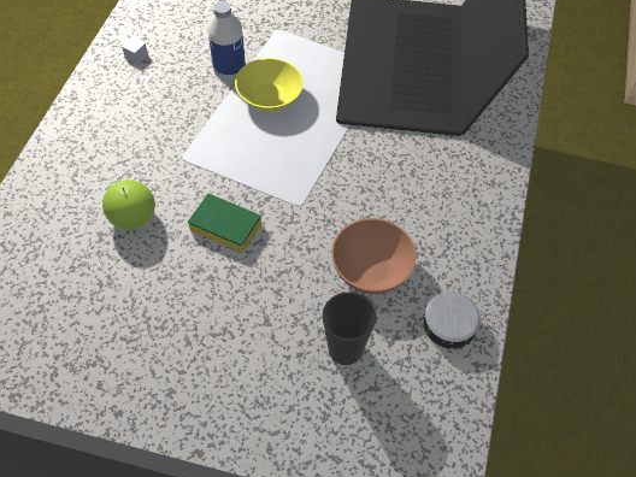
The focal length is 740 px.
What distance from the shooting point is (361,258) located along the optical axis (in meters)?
1.207

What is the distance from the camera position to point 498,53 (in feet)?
4.171

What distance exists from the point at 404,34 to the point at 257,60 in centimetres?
31.1

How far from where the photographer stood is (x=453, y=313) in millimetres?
1120

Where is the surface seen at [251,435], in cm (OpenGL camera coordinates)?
(-9.4, -27.9, -105.5)

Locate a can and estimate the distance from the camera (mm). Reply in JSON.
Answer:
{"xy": [451, 319], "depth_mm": 1114}

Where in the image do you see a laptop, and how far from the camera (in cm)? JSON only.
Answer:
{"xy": [435, 53], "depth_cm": 144.7}

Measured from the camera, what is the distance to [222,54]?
1.360 metres

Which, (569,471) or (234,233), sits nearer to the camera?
(234,233)

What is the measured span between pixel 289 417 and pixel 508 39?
725 mm

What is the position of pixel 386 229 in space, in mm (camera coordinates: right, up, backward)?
(112, 15, -1200)

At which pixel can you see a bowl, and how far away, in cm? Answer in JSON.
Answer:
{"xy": [269, 84], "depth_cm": 140.6}

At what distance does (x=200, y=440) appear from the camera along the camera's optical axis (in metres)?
1.051

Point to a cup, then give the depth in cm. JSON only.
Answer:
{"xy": [348, 323], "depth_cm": 111.0}

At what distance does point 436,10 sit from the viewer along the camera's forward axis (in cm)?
151.6

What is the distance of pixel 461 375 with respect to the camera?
110.4cm

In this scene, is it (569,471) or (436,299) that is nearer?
(436,299)

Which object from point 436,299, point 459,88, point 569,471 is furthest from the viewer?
point 569,471

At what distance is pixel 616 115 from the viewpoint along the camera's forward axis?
220.9 cm

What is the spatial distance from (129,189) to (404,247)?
1.467 ft

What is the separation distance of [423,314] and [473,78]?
0.475m
